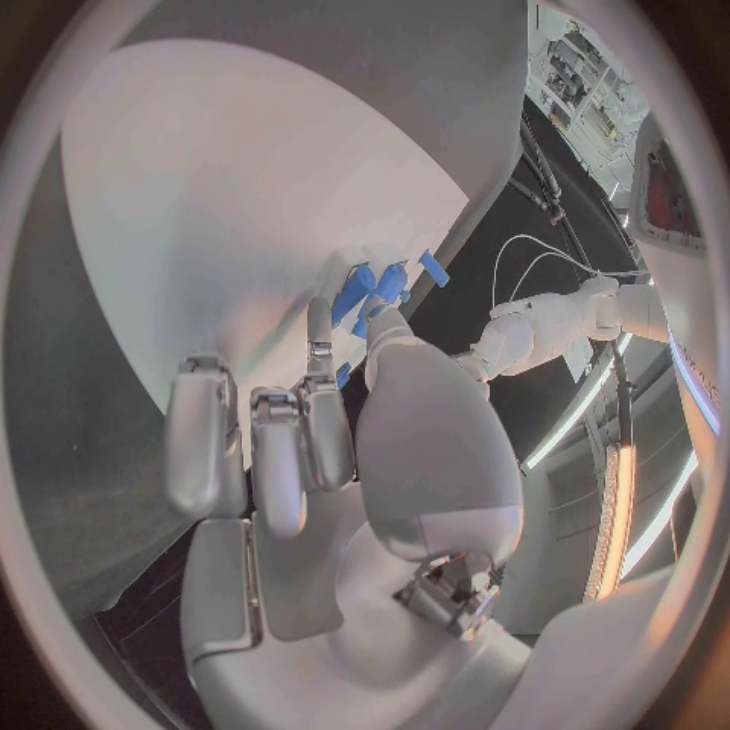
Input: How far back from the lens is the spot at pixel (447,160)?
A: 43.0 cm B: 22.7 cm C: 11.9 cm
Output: C: 11.9 cm
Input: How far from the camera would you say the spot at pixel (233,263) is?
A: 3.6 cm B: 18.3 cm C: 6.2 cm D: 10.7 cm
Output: C: 6.2 cm
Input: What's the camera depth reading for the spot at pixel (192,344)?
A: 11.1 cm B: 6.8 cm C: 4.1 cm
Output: B: 6.8 cm
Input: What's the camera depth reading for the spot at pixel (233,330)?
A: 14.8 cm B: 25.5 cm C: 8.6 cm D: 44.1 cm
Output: C: 8.6 cm
